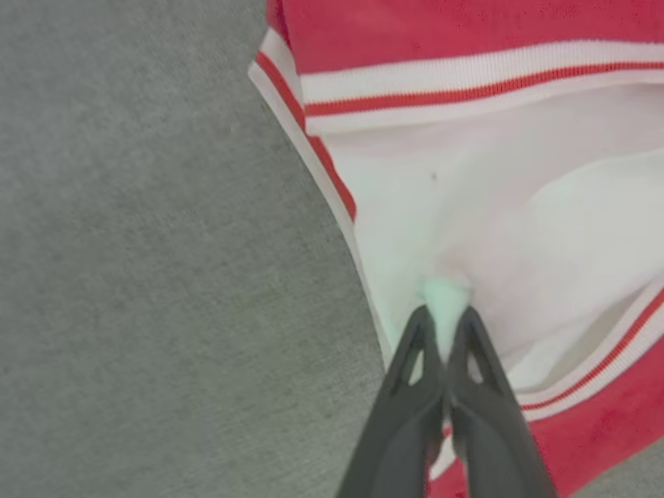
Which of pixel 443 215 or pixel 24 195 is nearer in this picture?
pixel 443 215

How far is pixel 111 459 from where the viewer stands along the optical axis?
0.202 metres

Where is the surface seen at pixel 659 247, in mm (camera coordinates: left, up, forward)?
(-105, 1, 139)

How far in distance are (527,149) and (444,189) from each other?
29mm

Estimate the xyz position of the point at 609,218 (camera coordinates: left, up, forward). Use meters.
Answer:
(-0.087, 0.010, 0.141)

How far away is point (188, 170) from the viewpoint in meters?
0.191

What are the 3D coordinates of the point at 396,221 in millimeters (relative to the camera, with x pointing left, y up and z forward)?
(-20, 9, 156)

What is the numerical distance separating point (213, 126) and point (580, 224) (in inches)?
5.15

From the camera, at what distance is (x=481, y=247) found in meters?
0.145

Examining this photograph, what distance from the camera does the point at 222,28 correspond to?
187 millimetres

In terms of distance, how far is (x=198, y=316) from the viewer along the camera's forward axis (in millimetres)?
192

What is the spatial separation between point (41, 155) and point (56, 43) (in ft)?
0.131

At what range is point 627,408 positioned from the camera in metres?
0.159

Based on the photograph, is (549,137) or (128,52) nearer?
(549,137)

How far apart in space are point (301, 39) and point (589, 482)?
0.194 metres

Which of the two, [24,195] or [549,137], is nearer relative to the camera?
[549,137]

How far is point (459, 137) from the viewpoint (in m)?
0.152

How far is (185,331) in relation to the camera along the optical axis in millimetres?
193

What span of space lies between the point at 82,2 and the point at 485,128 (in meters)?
0.150

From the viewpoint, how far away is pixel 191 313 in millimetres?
193

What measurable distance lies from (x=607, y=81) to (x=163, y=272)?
167 millimetres
